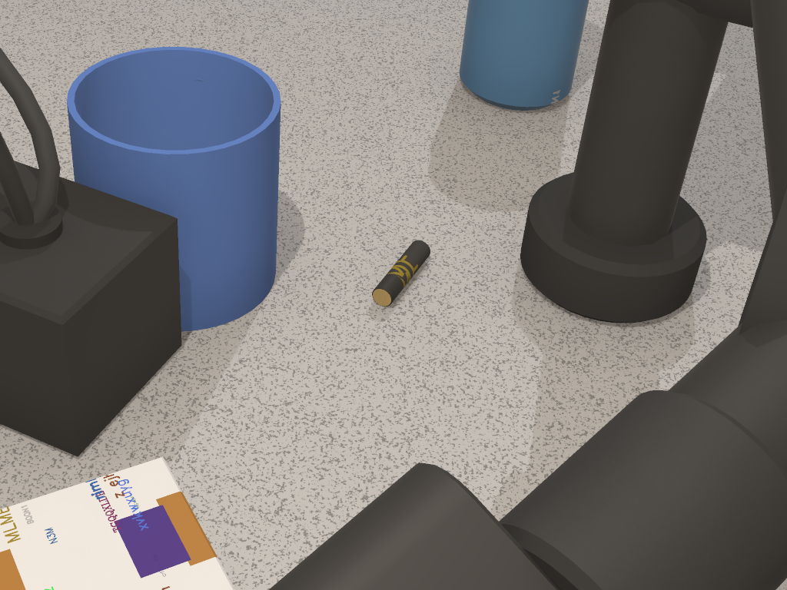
How far into the scene is the battery at [401, 273], counting from the camera?
571 mm

How far is it from pixel [1, 198] over to pixel [34, 177]?
19 mm

Depth order question: does pixel [1, 198] come after pixel [712, 382] going away from the camera? Reply YES or NO.
YES

I'd like the distance from the camera to the mug at [193, 182].
493 mm

Please tell me the depth of pixel [668, 561] as seen from the camera.
281 mm

